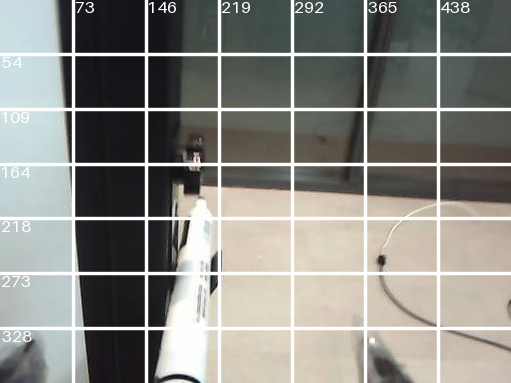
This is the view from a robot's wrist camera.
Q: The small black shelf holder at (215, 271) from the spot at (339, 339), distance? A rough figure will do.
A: approx. 116 cm
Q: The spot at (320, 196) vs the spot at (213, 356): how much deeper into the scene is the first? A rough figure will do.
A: approx. 82 cm
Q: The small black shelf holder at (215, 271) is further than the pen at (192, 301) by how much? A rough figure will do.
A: approx. 3 cm
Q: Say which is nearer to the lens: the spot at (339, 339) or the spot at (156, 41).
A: the spot at (156, 41)
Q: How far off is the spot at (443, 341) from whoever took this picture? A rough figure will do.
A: approx. 129 cm
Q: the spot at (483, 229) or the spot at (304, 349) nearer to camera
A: the spot at (304, 349)
